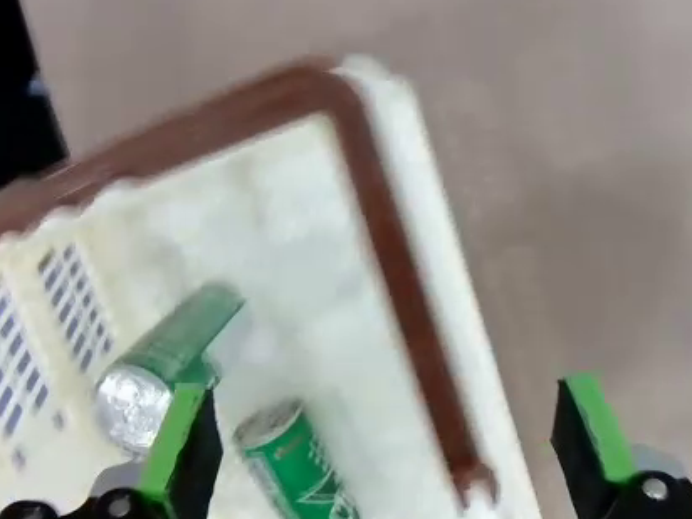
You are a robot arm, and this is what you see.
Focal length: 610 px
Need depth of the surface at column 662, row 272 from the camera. 14.1 inches.
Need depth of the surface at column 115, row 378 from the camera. 11.3 inches.
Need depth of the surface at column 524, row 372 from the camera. 15.4 inches.
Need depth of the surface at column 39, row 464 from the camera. 11.8 inches.
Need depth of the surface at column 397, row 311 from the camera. 6.9 inches.
